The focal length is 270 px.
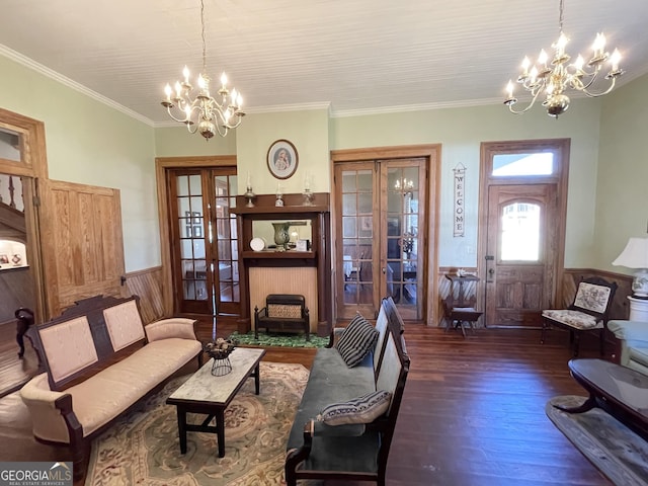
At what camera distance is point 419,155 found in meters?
4.21

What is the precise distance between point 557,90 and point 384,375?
2349mm

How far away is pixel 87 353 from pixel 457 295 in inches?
182

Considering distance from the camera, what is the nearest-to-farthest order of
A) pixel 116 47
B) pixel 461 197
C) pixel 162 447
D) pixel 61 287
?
pixel 162 447
pixel 116 47
pixel 61 287
pixel 461 197

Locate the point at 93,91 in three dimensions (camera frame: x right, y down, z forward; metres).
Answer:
(-3.04, -2.00, 3.59)

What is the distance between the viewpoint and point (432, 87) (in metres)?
3.60

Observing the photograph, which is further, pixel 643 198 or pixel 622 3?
pixel 643 198

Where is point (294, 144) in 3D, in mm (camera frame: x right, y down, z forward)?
(-451, -1490, 4109)

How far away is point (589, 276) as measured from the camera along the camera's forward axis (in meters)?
3.88

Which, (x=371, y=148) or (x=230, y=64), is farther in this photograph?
(x=371, y=148)

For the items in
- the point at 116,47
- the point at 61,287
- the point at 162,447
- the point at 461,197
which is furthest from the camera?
the point at 461,197

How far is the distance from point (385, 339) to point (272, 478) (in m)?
1.19

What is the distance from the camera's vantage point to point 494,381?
9.30 feet

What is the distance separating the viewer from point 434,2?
222cm

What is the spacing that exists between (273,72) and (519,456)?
13.9 feet

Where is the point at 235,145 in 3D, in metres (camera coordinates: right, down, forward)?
(-1.49, -1.65, 4.59)

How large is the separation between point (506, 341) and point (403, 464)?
2.76 metres

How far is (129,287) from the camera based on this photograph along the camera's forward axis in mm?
4180

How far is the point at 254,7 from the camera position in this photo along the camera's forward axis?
2258 mm

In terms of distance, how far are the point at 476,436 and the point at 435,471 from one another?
522 millimetres

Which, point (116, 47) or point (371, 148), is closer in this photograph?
point (116, 47)

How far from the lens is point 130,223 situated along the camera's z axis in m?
4.26

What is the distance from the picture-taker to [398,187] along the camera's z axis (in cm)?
439
